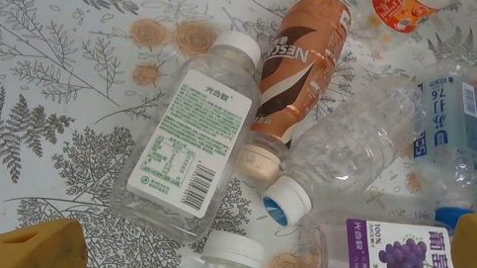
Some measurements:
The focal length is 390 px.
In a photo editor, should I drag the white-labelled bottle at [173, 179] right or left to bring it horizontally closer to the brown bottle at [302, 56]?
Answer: right
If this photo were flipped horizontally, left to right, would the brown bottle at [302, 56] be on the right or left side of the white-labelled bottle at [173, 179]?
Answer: left
